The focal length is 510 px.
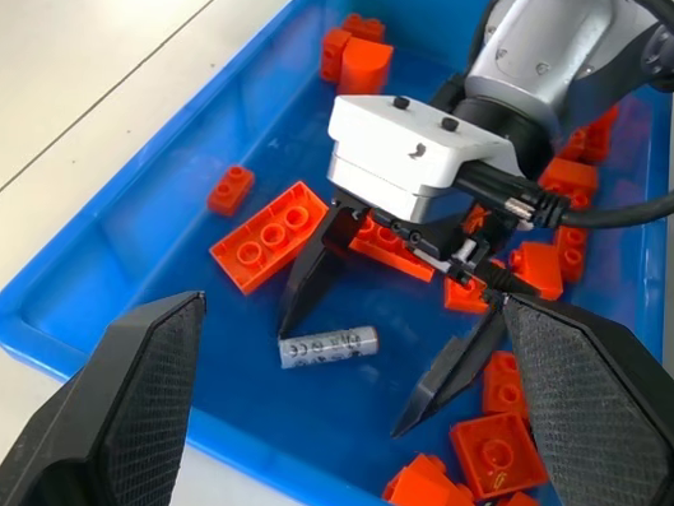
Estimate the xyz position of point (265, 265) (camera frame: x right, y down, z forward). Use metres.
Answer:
(-0.035, 0.006, 0.247)

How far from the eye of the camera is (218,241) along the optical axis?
0.857 feet

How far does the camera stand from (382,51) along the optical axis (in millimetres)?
330

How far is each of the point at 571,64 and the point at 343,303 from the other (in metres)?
0.139

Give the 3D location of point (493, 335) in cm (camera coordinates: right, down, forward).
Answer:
(6.1, 3.3, 19.9)

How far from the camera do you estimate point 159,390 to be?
7.4 cm

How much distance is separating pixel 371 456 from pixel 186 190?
0.509ft

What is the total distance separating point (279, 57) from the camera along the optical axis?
30.5 centimetres

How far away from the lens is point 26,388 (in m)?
0.212

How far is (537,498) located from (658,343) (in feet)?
0.250

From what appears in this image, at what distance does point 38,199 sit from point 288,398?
7.29 inches

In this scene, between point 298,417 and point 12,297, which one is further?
point 298,417

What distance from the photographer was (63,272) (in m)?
0.190

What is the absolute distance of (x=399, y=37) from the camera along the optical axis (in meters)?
0.380

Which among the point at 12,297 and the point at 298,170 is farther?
the point at 298,170

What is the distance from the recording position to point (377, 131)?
15.9 cm

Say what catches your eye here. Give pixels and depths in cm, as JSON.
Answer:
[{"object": "battery", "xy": [328, 347], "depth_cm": 22.5}]

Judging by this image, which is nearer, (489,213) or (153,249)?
(489,213)
